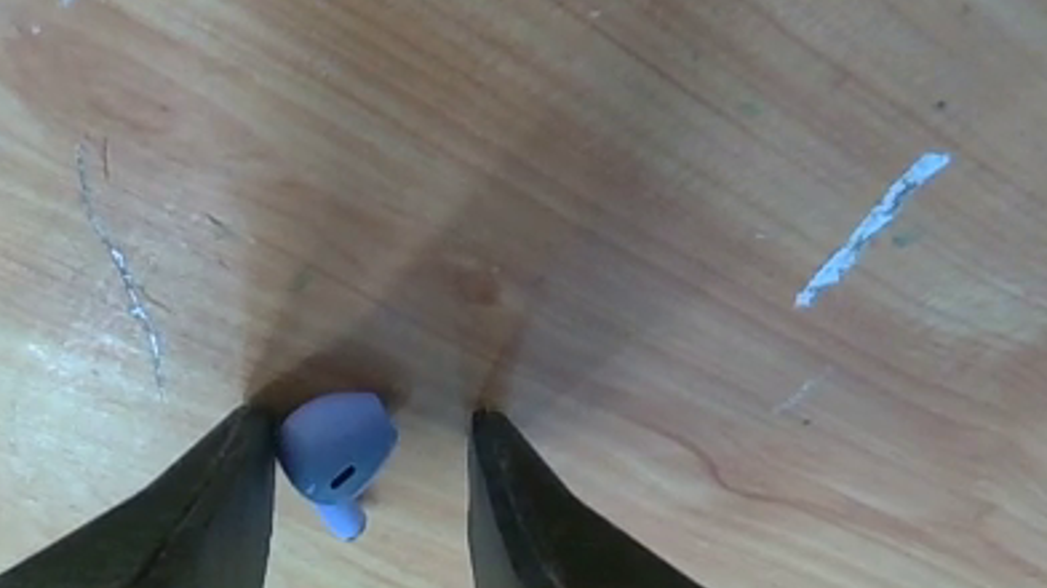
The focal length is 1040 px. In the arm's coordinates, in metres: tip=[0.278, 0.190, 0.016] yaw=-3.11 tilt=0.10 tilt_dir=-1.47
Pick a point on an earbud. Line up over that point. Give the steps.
Earbud: pixel (335, 439)
Going straight down, the gripper lands at: (369, 437)
Offset right in the picture ≈ -0.005 m
Offset up in the picture ≈ 0.006 m
Picture right, in the arm's axes = (cos(yaw), sin(yaw)) = (cos(-3.11), sin(-3.11)) = (-1.000, -0.032)
Picture up, in the arm's axes = (-sin(yaw), cos(yaw)) = (0.032, -1.000)
Move = offset right × picture right + offset up × picture up = -0.005 × (-1.000, -0.032) + 0.006 × (0.032, -1.000) = (0.005, -0.006) m
Goal = tip + move = (0.278, 0.190) + (0.005, -0.006) = (0.283, 0.184) m
Distance to move = √(0.005² + (-0.006)²) = 0.008 m
Lined up already (within 0.02 m)? 0.008 < 0.02, so yes
